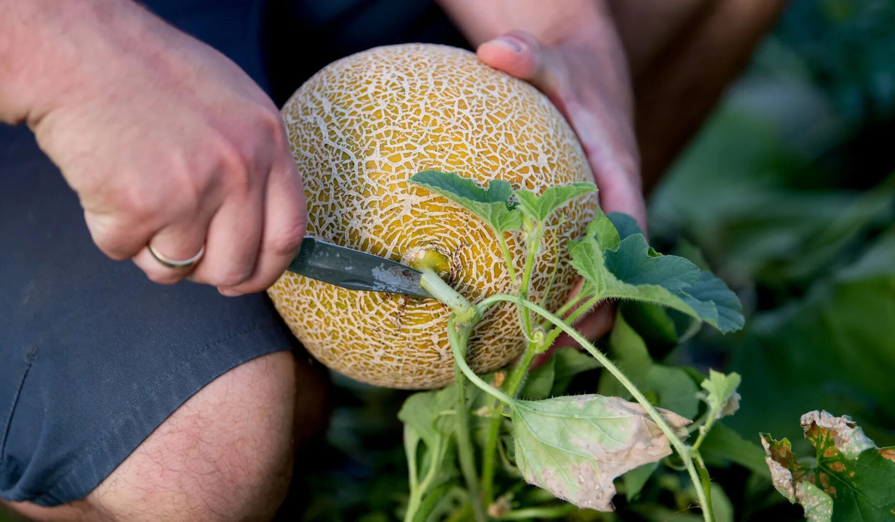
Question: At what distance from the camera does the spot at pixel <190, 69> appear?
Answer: 0.493 meters from the camera.

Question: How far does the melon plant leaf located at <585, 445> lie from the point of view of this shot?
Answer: Looks like 0.487 meters.

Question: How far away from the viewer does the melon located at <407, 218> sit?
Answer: That's 0.552 meters.

